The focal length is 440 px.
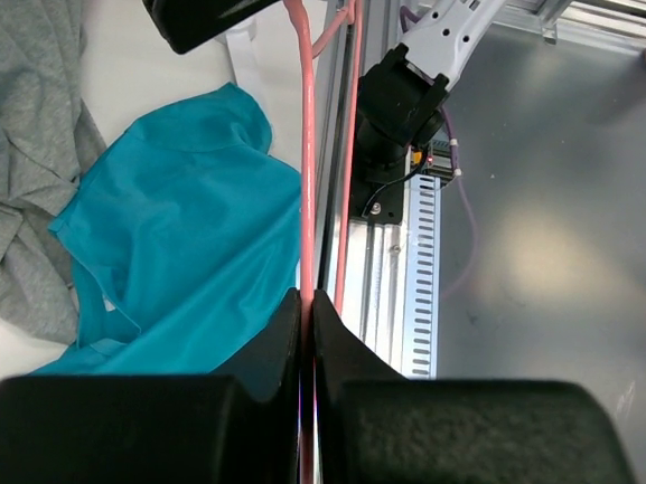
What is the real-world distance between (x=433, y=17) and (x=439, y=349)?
332 mm

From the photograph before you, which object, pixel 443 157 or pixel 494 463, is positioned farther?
pixel 443 157

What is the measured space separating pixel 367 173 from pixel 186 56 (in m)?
0.27

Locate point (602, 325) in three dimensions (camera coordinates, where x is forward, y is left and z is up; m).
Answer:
(0.522, -0.334, -0.100)

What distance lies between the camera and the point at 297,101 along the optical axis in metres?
0.55

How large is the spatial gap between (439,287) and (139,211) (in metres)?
0.33

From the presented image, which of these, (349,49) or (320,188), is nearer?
(320,188)

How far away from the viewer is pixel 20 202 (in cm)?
42.7

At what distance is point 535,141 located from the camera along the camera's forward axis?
594 mm

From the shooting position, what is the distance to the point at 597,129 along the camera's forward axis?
0.62m

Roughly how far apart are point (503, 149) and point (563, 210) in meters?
0.11

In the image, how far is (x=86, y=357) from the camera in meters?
0.38

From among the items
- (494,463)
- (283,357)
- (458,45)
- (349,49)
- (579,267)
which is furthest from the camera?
(349,49)

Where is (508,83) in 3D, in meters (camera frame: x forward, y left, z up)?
(0.620, -0.263, 0.225)

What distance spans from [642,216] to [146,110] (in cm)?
65.1

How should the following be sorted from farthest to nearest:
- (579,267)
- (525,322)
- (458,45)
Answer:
(579,267), (525,322), (458,45)

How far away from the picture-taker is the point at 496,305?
50.7 centimetres

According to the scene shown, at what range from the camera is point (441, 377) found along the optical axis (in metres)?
0.47

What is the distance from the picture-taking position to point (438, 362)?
1.555 ft

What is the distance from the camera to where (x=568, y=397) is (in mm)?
33

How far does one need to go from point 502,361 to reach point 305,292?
0.42m

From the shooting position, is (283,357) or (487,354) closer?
(283,357)

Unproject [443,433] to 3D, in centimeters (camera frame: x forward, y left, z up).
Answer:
(3.1, -0.9, -1.4)
